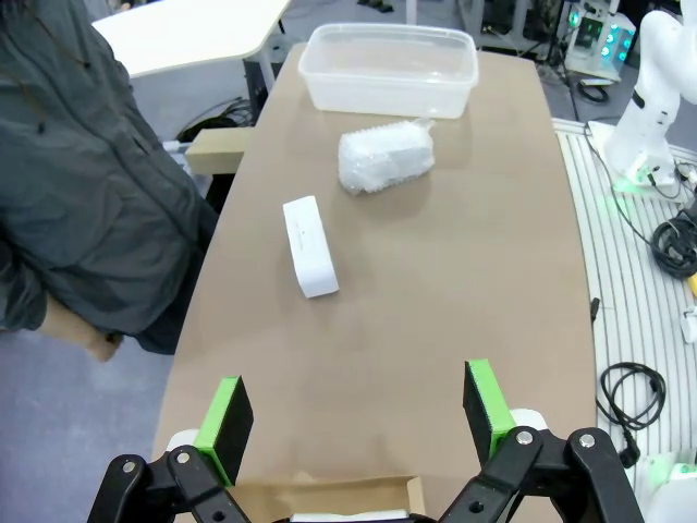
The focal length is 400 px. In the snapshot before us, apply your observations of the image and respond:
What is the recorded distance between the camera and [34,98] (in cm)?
36.7

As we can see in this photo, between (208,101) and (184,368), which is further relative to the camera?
(208,101)

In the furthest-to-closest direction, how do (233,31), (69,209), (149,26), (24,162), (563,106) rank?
1. (563,106)
2. (149,26)
3. (233,31)
4. (69,209)
5. (24,162)

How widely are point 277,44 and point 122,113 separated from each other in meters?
1.34

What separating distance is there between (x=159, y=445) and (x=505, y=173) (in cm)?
69.7

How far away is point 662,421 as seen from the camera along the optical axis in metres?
0.53

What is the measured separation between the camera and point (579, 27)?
2069mm

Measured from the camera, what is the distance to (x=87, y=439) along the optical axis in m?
1.32

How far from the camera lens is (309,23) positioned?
267.7 cm

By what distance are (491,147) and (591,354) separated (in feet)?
1.32

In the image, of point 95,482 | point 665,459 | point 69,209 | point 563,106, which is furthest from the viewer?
point 563,106

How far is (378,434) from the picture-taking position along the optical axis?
1.524ft

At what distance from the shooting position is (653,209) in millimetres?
750

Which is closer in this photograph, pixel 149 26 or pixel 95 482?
pixel 149 26

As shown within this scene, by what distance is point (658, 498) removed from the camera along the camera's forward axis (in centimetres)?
44.8

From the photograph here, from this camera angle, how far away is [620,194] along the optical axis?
771mm

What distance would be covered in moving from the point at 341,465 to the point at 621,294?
61.9 centimetres

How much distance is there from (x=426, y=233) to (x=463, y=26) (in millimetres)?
2701

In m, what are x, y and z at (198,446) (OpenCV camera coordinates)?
(-0.044, 0.051, 0.099)

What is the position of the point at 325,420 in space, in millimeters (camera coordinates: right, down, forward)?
(-34, 193, 477)

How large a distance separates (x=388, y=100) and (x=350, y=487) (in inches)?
24.83

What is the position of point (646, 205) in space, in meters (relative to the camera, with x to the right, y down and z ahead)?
(0.706, -0.149, 0.756)

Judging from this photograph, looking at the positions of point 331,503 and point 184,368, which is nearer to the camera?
point 331,503
